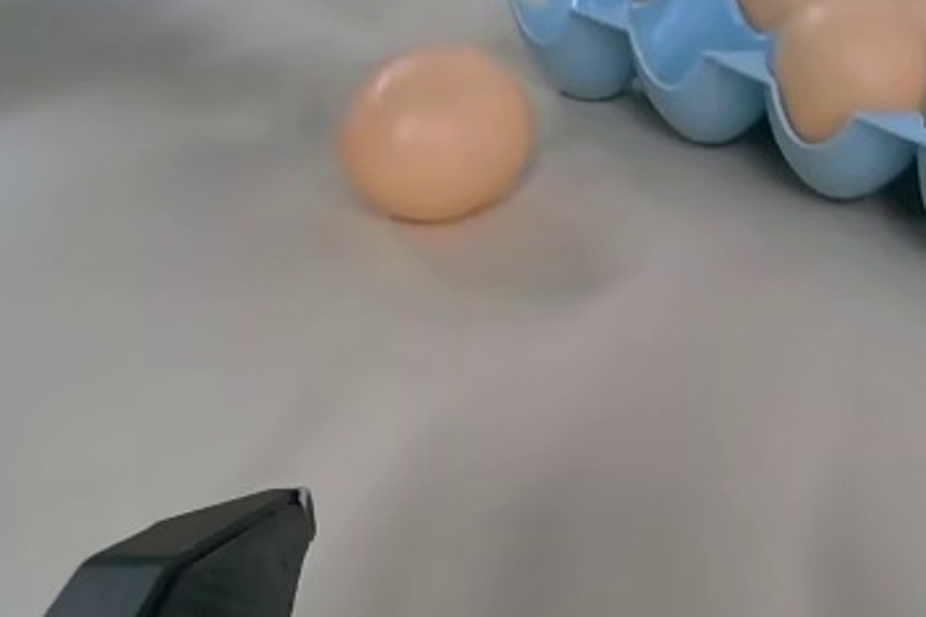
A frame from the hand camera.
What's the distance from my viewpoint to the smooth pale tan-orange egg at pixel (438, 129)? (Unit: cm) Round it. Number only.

23

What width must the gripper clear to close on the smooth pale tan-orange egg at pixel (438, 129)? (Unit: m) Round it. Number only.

0.05

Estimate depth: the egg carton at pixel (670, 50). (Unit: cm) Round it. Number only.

30

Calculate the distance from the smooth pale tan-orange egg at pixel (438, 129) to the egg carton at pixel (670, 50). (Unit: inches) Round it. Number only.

4

